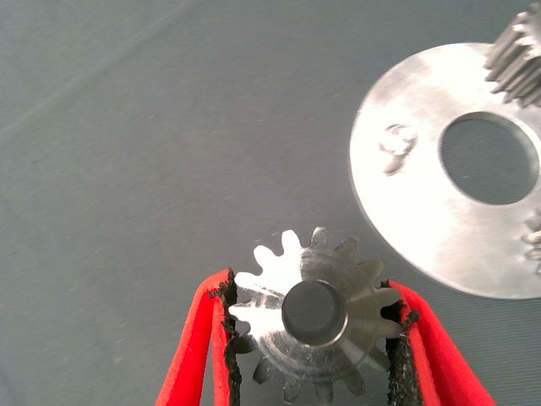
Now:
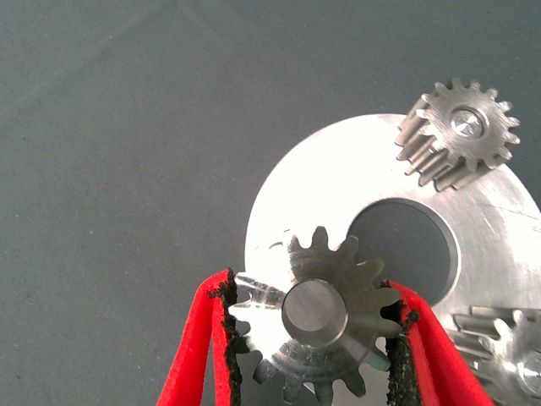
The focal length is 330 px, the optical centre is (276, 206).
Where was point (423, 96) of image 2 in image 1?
[521, 14]
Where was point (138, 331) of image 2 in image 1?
[253, 211]
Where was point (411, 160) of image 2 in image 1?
[498, 79]
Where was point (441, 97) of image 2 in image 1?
[537, 15]
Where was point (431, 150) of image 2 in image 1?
[528, 58]
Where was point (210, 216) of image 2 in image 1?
[315, 122]
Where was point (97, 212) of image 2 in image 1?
[217, 114]
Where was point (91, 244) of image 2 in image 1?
[212, 139]
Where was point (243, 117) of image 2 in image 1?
[342, 44]
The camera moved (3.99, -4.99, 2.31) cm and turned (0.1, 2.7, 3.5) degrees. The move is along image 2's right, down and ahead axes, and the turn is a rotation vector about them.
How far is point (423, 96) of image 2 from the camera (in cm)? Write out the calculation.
Match in image 1: (521, 14)
Lens distortion: small
Corrected for the turn = (521, 14) rotated by (-0.1, -2.7, -3.5) degrees = (486, 7)
Shift in y = 7 - 96 = -89 px
Pixels from centre = 7 - 206 = -199 px
Depth = (focal length * move down - pixels from centre * move ahead) / shift = (330 * (-4.99) - (-199) * 2.31) / (-89) = (-1646.7 - (-459.69)) / (-89) = -1187.01 / (-89) = 13.3 cm
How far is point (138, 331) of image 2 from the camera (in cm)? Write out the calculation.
Match in image 1: (253, 211)
Lens distortion: small
Corrected for the turn = (253, 211) rotated by (-0.1, -2.7, -3.5) degrees = (238, 213)
Shift in y = 213 - 331 = -118 px
Pixels from centre = 213 - 206 = 7 px
Depth = (focal length * move down - pixels from centre * move ahead) / shift = (330 * (-4.99) - 7 * 2.31) / (-118) = (-1646.7 - 16.17) / (-118) = -1662.87 / (-118) = 14.1 cm
